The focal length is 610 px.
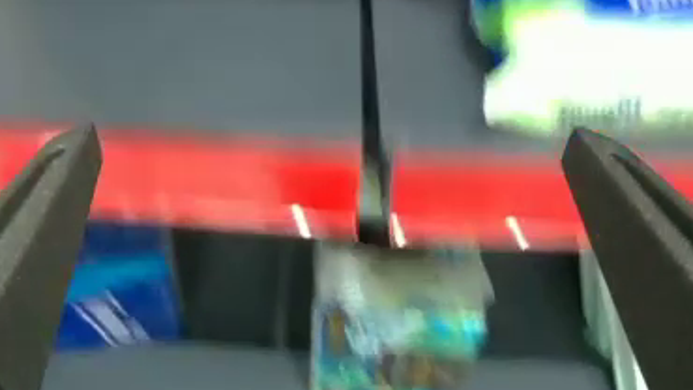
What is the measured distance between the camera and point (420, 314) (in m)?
0.493

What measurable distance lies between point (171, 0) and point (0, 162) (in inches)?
5.68

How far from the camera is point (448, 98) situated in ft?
1.075

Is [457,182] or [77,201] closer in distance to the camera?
[77,201]

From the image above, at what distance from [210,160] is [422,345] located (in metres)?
0.300

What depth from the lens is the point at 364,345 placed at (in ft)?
1.753

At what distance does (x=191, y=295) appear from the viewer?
2.321 ft

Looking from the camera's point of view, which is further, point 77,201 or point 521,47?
point 521,47

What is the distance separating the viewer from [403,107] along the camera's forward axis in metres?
0.321

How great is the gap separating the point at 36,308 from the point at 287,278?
64.3 centimetres

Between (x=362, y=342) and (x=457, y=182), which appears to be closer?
(x=457, y=182)

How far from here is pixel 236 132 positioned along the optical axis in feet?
0.981

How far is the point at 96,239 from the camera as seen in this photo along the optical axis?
56.8 centimetres

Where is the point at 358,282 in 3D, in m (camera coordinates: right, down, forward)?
(0.009, 0.069, 0.499)

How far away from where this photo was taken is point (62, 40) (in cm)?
33.8

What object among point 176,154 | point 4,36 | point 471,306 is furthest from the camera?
point 471,306

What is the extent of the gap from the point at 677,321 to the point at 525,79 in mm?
213

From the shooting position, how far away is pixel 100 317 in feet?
2.033

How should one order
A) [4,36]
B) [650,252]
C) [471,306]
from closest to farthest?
[650,252]
[4,36]
[471,306]

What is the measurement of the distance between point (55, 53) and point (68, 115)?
0.055 m

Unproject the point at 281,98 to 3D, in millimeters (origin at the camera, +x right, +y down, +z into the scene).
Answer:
(-33, -50, 318)

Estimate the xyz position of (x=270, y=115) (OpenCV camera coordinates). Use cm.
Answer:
(-3.8, -4.0, 30.9)

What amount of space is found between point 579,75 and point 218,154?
172 mm
